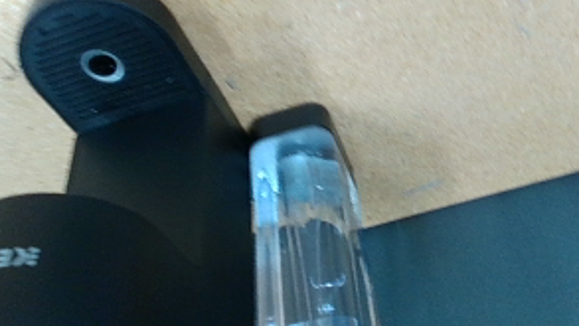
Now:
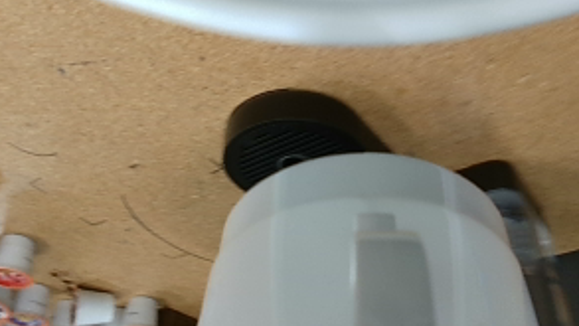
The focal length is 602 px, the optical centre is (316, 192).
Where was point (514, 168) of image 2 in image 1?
[330, 116]
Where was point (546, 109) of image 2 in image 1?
[360, 45]
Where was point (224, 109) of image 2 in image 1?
out of view
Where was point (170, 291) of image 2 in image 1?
out of view
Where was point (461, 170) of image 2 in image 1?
[281, 112]
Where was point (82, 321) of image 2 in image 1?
out of view
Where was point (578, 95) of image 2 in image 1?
[388, 33]
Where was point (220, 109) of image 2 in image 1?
out of view
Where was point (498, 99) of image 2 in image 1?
[318, 26]
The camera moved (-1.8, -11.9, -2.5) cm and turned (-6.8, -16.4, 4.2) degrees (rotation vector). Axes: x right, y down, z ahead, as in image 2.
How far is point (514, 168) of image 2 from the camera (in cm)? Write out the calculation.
Same point in image 1: (330, 116)
Lens distortion: small
Without the rotation = (330, 116) rotated by (6.8, 16.4, -4.2) degrees = (502, 28)
Parallax in y = 28 - 168 = -140 px
Pixels from centre = 28 - 192 = -164 px
Depth = (focal length × move down - pixels from centre × move ahead) / parallax = (602 × (-11.9) - (-164) × (-2.5)) / (-140) = (-7163.8 - 410) / (-140) = -7573.8 / (-140) = 54.1 cm
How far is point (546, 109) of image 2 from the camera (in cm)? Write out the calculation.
Same point in image 1: (360, 45)
Lens distortion: small
Without the rotation = (360, 45) rotated by (6.8, 16.4, -4.2) degrees = (532, -56)
Parallax in y = -56 - 109 = -165 px
Pixels from centre = -56 - 192 = -248 px
Depth = (focal length × move down - pixels from centre × move ahead) / parallax = (602 × (-11.9) - (-248) × (-2.5)) / (-165) = (-7163.8 - 620) / (-165) = -7783.8 / (-165) = 47.2 cm
